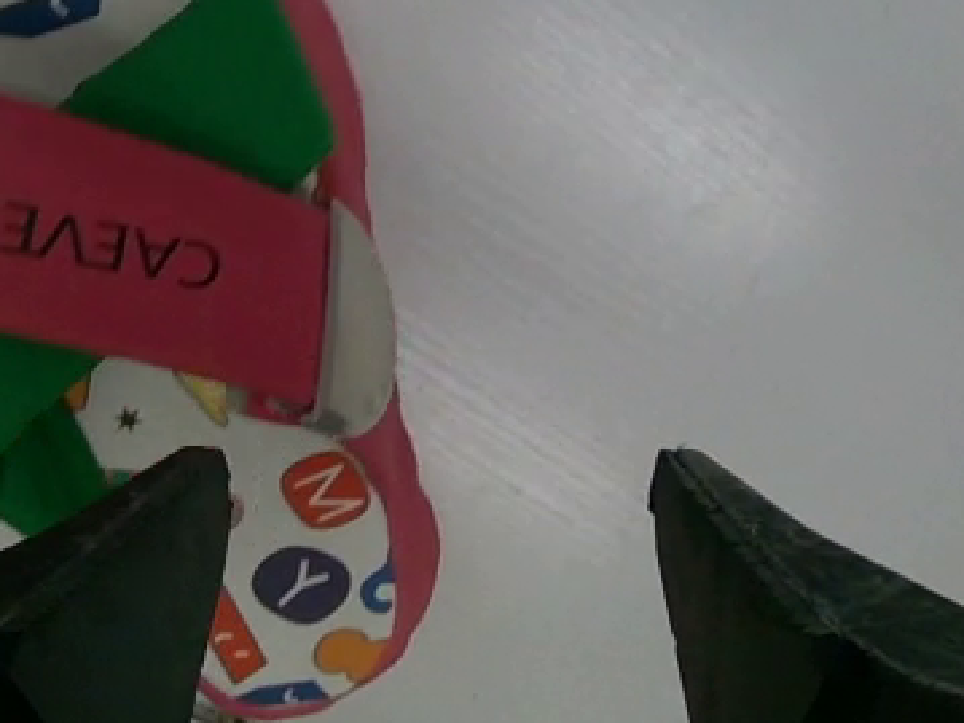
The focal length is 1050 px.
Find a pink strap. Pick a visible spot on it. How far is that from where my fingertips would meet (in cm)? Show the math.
Where the fingertips would meet: pixel (438, 468), depth: about 14.9 cm
Pink strap: pixel (38, 224), depth: about 18.9 cm
Ahead = object depth - fingertip depth = 18.9 - 14.9 = 4.0 cm
Right of the fingertips: about -7.4 cm
Down from the fingertips: about -4.0 cm
Total distance = sqrt(ahead^2 + right^2 + down^2) = sqrt(4.0^2 + (-7.4)^2 + (-4.0)^2) = 9.3 cm
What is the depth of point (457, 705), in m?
0.362
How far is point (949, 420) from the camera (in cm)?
36.6
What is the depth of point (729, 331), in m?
0.331
